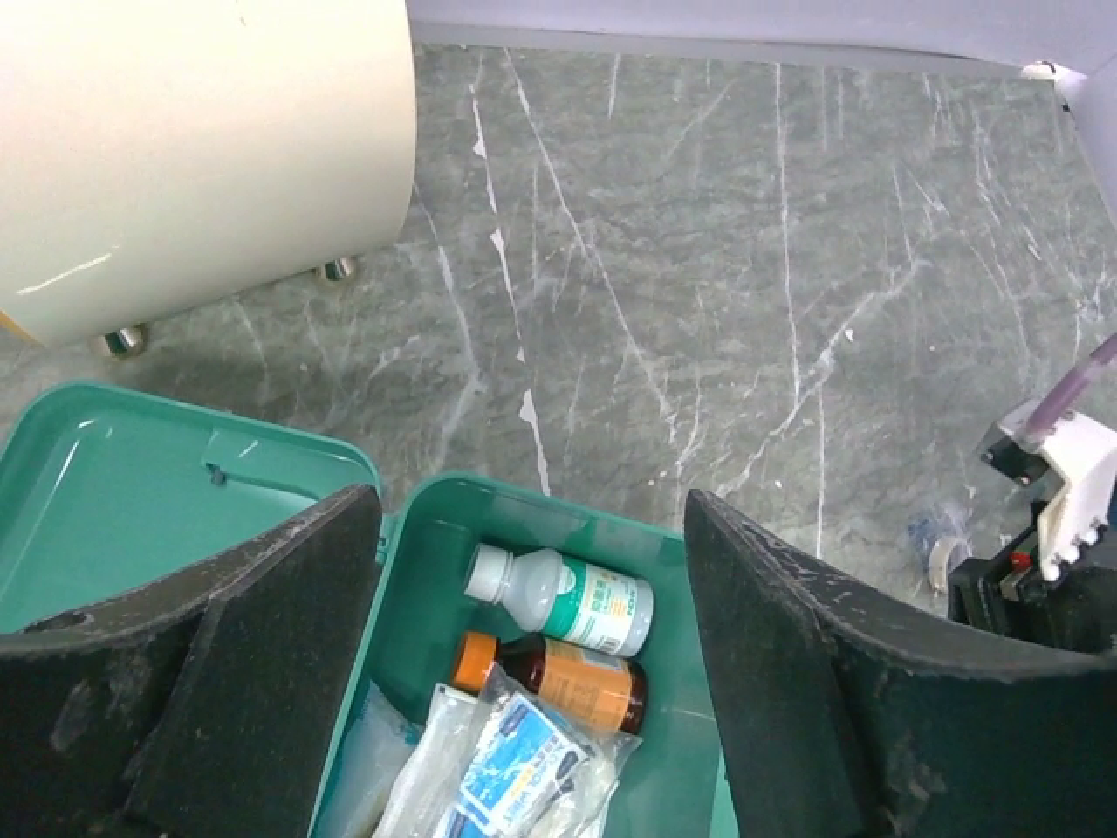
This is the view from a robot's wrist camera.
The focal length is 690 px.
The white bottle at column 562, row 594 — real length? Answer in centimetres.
10.0 cm
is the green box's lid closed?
No, the lid is open.
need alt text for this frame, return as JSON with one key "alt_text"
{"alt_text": "Wrist camera view of an open green box holding two bottles and plastic packets on a grey marbled surface, with dark gripper fingers in the foreground"}
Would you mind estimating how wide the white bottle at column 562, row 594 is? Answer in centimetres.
4.2 cm
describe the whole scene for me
Two dark gripper fingers reach in from the bottom of the frame, over an open green container with bottles and plastic packets in it. It sits on a grey surface with white marble-like veins. A large cream-coloured rounded object with metal feet is at the upper left, and part of a black and white mechanism shows on the right.
